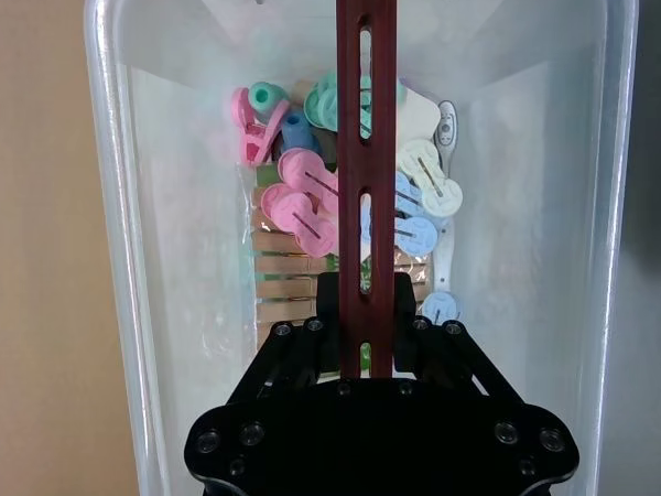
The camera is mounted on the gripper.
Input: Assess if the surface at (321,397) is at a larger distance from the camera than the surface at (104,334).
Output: nope
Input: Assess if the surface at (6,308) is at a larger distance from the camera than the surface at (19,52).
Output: yep
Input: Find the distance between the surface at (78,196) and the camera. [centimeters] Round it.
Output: about 37 cm
